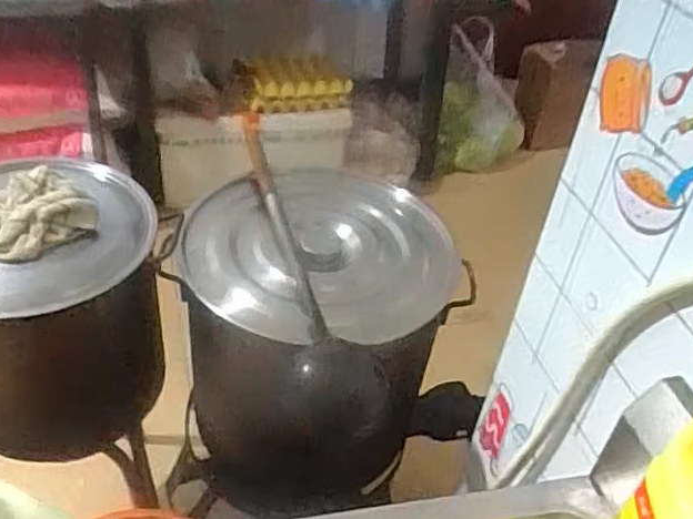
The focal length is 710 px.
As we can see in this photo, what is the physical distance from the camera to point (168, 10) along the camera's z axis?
1.827 m

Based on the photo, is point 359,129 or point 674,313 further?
point 359,129

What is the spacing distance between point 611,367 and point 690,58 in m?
0.289

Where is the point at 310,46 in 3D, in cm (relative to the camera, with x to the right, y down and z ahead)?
(-10.4, -61.1, 202.4)

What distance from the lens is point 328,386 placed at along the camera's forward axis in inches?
37.99

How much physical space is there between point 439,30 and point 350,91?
33.3 cm

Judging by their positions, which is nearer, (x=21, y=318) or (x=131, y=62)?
(x=21, y=318)

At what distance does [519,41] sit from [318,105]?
632mm

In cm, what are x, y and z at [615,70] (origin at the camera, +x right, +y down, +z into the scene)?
(22.2, -15.7, 59.7)

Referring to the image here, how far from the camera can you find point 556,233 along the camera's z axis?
740mm

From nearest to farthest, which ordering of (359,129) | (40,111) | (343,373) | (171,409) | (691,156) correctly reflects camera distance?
(691,156)
(343,373)
(171,409)
(40,111)
(359,129)

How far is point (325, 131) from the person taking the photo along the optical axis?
7.248 ft

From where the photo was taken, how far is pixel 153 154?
216.4 cm

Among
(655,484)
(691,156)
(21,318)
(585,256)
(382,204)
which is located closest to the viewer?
(655,484)

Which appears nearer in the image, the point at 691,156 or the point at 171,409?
the point at 691,156

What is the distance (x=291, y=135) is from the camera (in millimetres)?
2184

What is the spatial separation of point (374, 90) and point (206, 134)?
66.2 centimetres

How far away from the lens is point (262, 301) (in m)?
0.970

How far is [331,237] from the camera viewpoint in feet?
3.550

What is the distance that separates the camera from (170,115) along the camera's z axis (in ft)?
6.841

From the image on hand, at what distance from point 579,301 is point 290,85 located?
1533 millimetres

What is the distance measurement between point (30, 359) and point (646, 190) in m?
0.693

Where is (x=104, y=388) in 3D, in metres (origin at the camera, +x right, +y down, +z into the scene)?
(-0.294, 0.158, 0.850)
